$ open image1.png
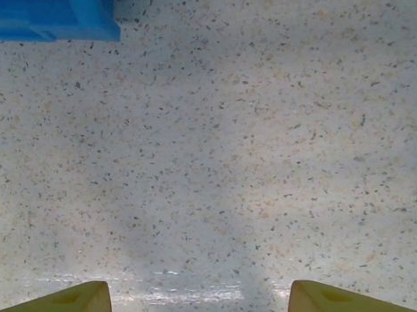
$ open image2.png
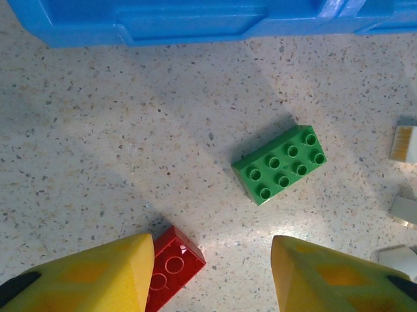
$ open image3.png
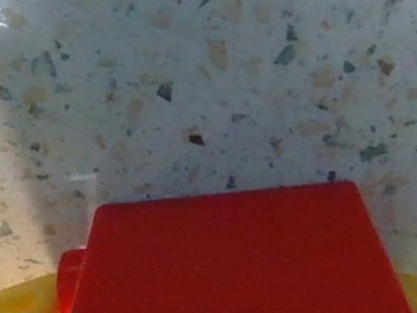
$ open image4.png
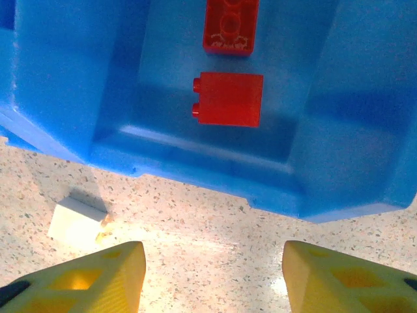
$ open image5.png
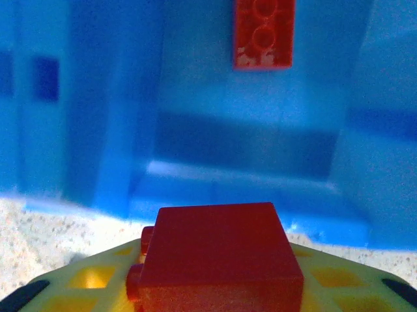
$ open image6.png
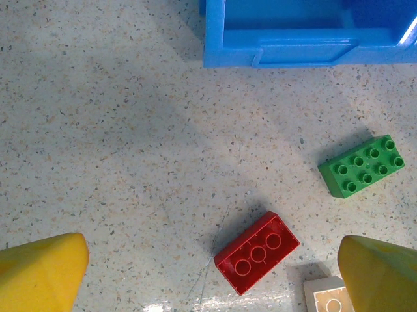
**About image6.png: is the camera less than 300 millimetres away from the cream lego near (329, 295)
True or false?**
true

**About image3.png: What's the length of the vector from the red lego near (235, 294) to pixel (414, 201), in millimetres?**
Somewhere around 34 millimetres.

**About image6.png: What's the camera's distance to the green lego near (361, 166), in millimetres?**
Its depth is about 210 millimetres.

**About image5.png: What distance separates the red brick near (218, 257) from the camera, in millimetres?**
Somewhere near 64 millimetres.

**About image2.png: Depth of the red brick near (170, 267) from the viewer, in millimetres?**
The depth is 172 millimetres.

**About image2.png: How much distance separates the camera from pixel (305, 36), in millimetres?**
It's about 193 millimetres away.

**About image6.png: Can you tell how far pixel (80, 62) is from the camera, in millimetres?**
222 millimetres.

